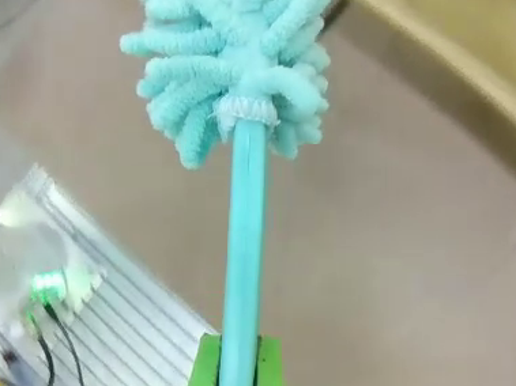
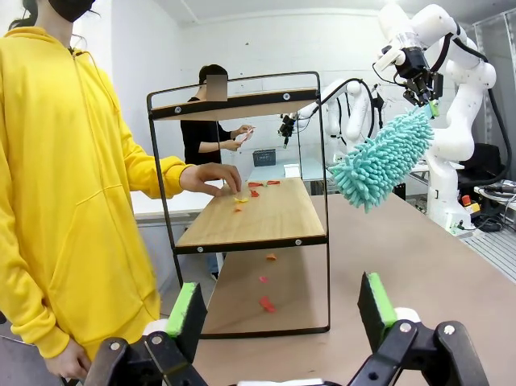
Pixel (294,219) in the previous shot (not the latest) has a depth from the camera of 63 centimeters.
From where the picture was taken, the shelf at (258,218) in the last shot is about 45 centimeters away.
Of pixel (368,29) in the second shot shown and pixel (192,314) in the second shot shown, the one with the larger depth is pixel (368,29) in the second shot shown.
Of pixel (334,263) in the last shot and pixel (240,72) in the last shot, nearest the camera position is pixel (334,263) in the last shot.
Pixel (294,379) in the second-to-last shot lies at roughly 61 centimeters from the camera.
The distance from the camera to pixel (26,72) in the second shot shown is 32 centimeters.
